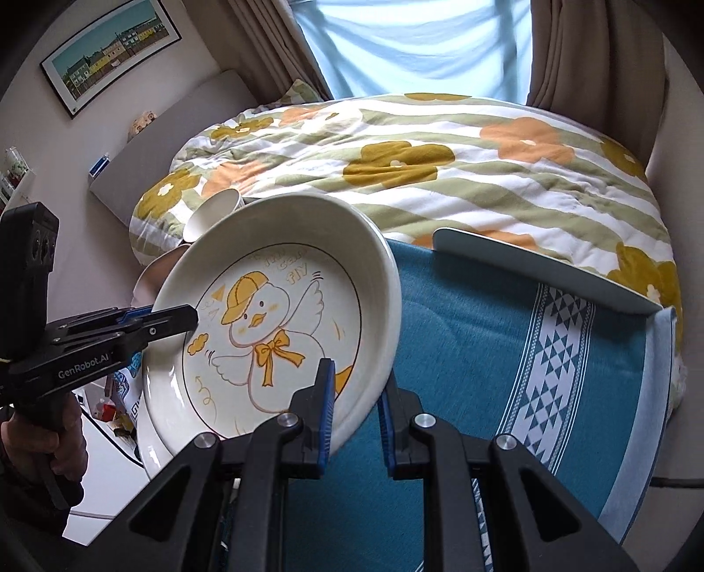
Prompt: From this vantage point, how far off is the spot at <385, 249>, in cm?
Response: Roughly 11.5 centimeters.

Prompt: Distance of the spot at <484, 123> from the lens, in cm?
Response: Close to 62.6 centimeters.

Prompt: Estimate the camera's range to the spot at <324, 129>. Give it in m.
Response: Maybe 0.824 meters.

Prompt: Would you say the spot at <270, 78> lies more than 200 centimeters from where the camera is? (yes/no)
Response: No.

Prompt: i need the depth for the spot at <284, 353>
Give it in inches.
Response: About 5.6 inches.

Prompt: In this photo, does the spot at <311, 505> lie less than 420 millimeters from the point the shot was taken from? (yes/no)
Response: Yes.

